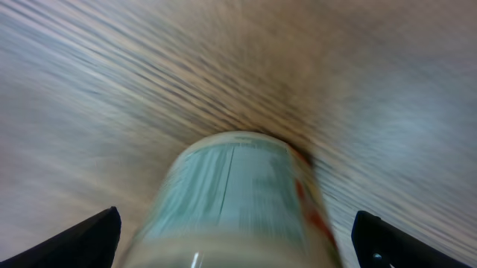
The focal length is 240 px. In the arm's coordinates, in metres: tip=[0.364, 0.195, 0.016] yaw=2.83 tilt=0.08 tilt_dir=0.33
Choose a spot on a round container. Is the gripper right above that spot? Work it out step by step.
Round container: pixel (237, 217)
Where the gripper would land: (239, 182)
Gap right in the picture: about 0.002 m
Gap up in the picture: about 0.024 m, ignoring height (the point only appears below the landing spot because of the viewpoint)
Picture right, in the arm's axes = (cos(yaw), sin(yaw)) = (cos(2.83), sin(2.83)) = (-0.952, 0.307)
Picture up, in the arm's axes = (-sin(yaw), cos(yaw)) = (-0.307, -0.952)
Move = gap right * picture right + gap up * picture up = 0.002 * (-0.952, 0.307) + 0.024 * (-0.307, -0.952) = (-0.009, -0.022) m
Goal = tip + move = (0.364, 0.195) + (-0.009, -0.022) = (0.355, 0.173) m
Length of the move = sqrt((-0.009)^2 + (-0.022)^2) = 0.024 m
Lined up (within 0.02 m)? 0.024 >= 0.02, so no
